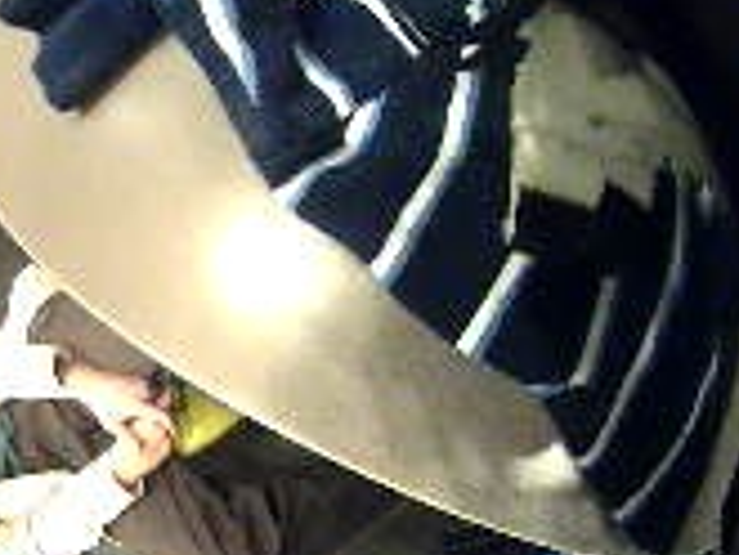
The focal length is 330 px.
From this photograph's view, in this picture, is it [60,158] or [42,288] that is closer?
[60,158]

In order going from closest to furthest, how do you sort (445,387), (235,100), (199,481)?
(235,100)
(445,387)
(199,481)

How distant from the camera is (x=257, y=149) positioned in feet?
0.28

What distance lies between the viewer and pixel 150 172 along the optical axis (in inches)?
4.34

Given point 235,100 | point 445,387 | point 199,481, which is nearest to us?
point 235,100

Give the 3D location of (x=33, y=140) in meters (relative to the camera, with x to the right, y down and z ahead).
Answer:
(-0.150, -0.090, 0.117)

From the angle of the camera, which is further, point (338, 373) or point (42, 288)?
point (42, 288)

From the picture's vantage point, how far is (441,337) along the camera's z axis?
0.334ft

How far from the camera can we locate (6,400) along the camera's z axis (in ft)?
0.99

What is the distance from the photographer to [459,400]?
10.2cm

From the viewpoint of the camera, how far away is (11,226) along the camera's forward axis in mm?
120

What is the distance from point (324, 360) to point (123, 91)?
0.13 meters

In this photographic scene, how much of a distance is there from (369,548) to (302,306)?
44.01 inches

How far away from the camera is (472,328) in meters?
0.09

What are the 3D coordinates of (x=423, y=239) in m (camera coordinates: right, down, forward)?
(0.013, -0.009, 0.093)

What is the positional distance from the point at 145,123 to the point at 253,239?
65 mm

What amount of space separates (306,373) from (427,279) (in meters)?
0.05

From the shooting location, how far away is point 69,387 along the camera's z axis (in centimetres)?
31.6

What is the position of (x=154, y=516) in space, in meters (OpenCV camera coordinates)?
(-0.270, 0.337, 0.324)

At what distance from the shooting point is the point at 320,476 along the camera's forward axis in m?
0.52

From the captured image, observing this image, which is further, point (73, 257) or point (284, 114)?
point (73, 257)

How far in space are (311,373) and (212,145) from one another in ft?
0.27
